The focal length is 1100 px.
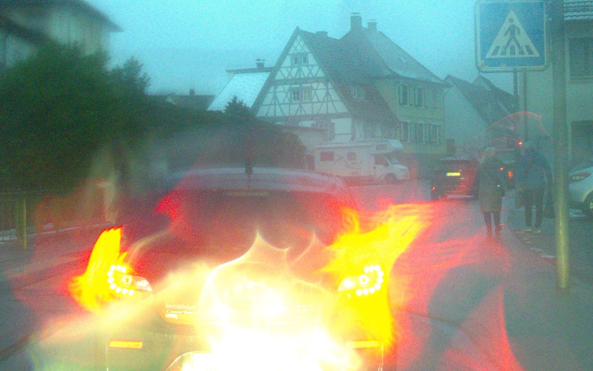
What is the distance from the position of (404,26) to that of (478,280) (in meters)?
3.42

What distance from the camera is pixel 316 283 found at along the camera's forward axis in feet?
18.2

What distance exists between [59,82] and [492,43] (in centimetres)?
1779

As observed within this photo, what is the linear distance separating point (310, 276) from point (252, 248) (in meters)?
0.33

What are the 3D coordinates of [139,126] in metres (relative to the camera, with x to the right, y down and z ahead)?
(-4.29, -1.60, 30.25)

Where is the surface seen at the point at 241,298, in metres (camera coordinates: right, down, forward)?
(-0.27, 0.56, 5.51)

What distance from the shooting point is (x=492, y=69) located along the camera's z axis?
40.3 ft

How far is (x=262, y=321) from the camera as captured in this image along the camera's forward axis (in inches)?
217

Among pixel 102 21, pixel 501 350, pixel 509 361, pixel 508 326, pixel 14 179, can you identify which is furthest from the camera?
pixel 102 21

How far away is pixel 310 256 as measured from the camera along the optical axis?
5554 millimetres

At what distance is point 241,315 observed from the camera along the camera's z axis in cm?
553

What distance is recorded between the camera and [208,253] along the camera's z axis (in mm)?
5583

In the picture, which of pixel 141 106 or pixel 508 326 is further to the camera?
pixel 141 106

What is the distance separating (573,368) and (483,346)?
4.69ft

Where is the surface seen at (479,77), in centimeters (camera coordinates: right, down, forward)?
(204, -119, 1233)

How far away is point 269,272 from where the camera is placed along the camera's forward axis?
5.55 m

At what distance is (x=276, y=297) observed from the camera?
5.56m

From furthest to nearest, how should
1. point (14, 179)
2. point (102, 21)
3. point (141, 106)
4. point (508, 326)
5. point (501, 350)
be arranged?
point (102, 21) > point (141, 106) > point (14, 179) > point (508, 326) > point (501, 350)

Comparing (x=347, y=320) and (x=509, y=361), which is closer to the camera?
(x=347, y=320)

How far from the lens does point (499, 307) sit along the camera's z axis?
39.2 ft

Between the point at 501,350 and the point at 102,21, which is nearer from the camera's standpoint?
the point at 501,350

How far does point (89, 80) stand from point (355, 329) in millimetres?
24816

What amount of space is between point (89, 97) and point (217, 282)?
24.2 meters
